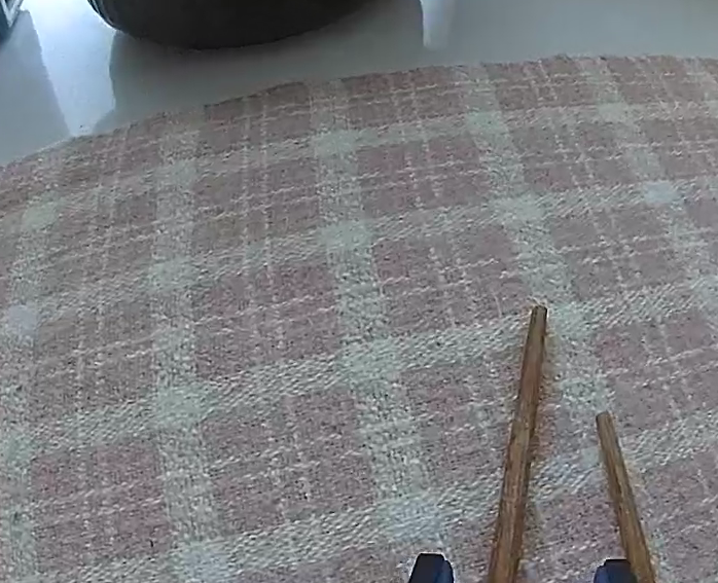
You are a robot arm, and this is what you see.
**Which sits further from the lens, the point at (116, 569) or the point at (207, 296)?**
The point at (207, 296)

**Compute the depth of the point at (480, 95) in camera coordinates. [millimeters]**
207 mm

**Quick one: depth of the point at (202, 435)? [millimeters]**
145 mm

